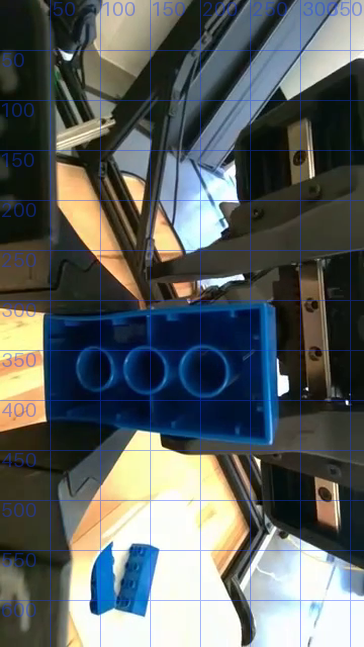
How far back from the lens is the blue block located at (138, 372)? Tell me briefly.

9.0 cm.

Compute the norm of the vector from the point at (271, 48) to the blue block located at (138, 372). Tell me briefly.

About 304.1 cm, straight-line.

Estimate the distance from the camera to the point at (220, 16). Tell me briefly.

Maybe 42.6 cm.

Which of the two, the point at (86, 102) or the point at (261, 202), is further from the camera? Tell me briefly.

The farther one is the point at (86, 102).

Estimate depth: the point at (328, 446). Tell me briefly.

Its depth is about 12.9 cm.

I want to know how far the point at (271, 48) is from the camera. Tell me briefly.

Somewhere near 229.0 cm.

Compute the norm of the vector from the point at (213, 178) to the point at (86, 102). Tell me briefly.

Straight line: 278.5 cm.

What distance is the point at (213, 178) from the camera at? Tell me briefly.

Maybe 319.7 cm.

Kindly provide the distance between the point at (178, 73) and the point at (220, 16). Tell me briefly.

Roughly 8.1 cm.

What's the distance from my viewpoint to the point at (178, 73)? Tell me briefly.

Maybe 46.6 cm.

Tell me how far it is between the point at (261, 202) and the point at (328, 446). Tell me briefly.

Best guess: 10.4 cm.

